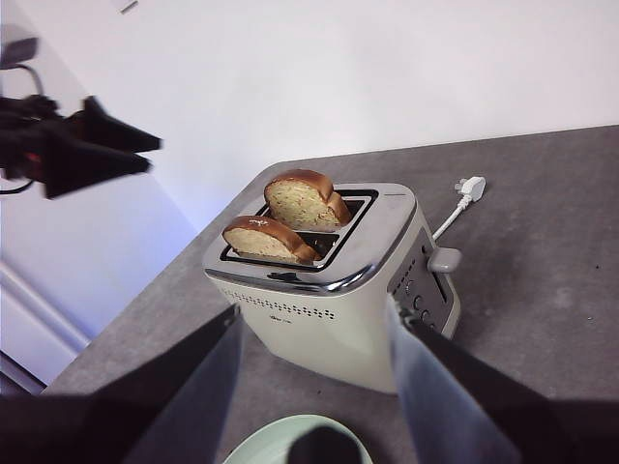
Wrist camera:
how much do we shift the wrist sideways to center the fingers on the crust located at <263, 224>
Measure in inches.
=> 2.0 in to the left or so.
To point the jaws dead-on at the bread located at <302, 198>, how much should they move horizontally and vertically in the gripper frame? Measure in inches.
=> Move the gripper 0.6 in to the left and 2.6 in down.
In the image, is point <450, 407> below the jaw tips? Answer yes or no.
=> Yes.
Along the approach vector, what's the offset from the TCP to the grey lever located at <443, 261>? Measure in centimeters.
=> It's 26.0 cm.
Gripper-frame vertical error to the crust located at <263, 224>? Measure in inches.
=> The up/down offset of the crust located at <263, 224> from the tool axis, in the gripper's own frame, is 3.0 in down.
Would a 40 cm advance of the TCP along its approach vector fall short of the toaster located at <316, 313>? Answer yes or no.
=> No
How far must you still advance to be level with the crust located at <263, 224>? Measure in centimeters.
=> 28.1 cm from the fingertips.
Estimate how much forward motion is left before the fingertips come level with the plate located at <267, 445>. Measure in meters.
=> About 0.258 m.
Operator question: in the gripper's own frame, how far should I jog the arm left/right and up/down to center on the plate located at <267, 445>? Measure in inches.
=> In the end effector's frame, pointing the fingers straight at the plate located at <267, 445> calls for a shift of 2.2 in to the left and 13.1 in down.
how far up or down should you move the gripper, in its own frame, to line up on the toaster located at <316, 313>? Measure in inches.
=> You'd move 5.8 in down.
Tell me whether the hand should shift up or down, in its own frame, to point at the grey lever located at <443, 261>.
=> Go down.
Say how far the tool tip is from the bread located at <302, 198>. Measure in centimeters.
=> It measures 34.7 cm.
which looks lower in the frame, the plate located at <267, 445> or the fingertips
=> In the frame, the plate located at <267, 445> appears lower than the fingertips.
